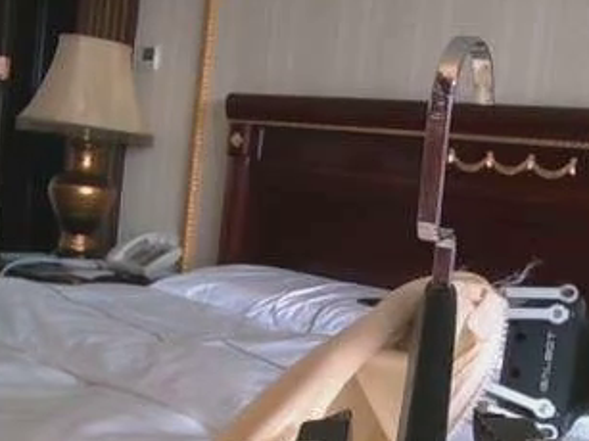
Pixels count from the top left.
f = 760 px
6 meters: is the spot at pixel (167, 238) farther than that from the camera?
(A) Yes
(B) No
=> B
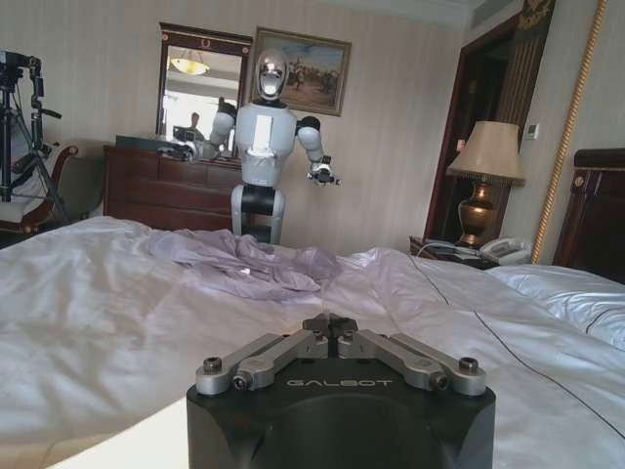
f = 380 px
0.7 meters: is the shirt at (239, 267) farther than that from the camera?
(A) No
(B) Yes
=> B
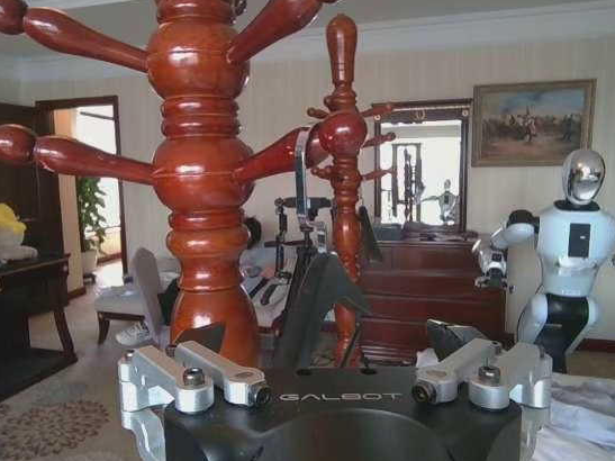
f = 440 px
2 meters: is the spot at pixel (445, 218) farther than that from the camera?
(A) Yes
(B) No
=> A
